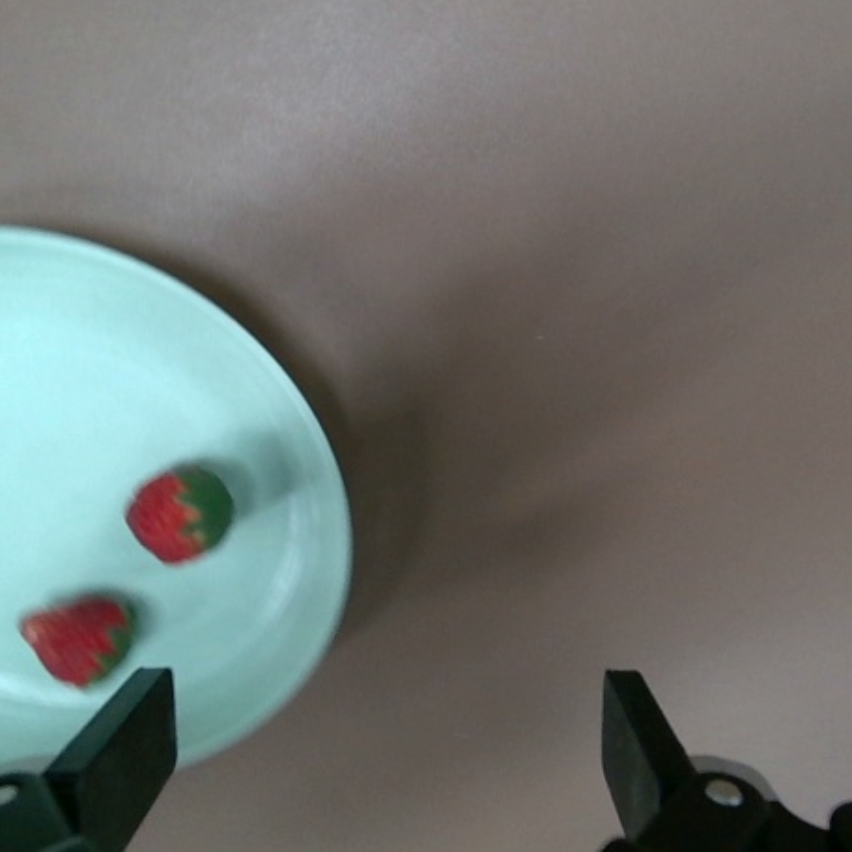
Prompt: Can you estimate how wide the small red strawberry @ (x=180, y=514) actually is? Roughly is fine. Reply in plain English.
Response: Around 31 mm, I'd say.

